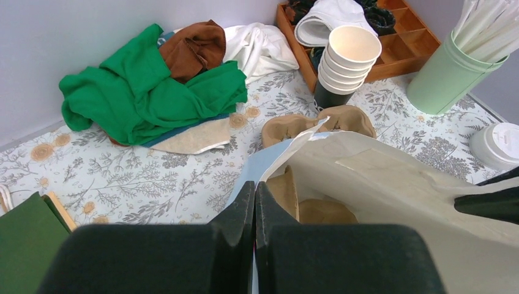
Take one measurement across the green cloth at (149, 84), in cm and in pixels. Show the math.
True size ≈ 18.1 cm
Opposite edges: (134, 38), (166, 131)
Apparent size = √((166 − 134)² + (131 − 38)²) = 98 px
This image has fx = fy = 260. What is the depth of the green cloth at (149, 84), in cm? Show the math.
Distance from the camera = focal length × true size / apparent size = 260 × 18.1 / 98 = 48.0 cm
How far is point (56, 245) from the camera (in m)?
0.420
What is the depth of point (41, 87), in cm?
47.9
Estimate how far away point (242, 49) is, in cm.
58.4
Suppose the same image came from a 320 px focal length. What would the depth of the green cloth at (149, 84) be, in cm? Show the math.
Distance from the camera = focal length × true size / apparent size = 320 × 18.1 / 98 = 59.1 cm
